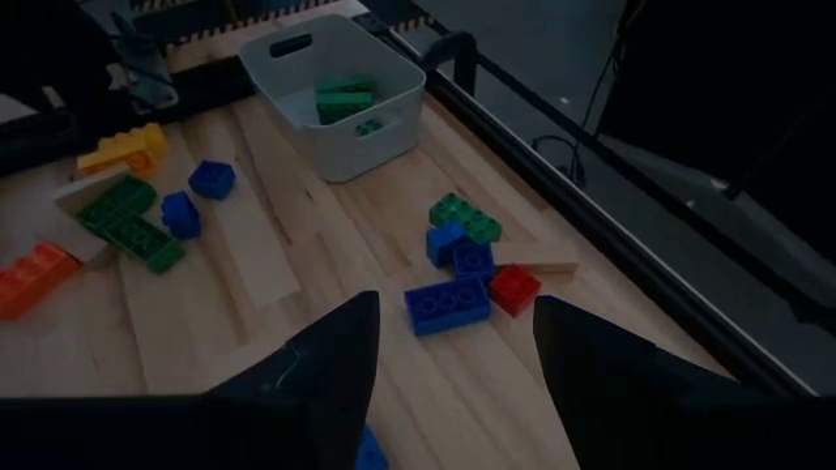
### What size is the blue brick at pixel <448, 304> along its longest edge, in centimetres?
6.4

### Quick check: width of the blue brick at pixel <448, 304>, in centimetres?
3.6

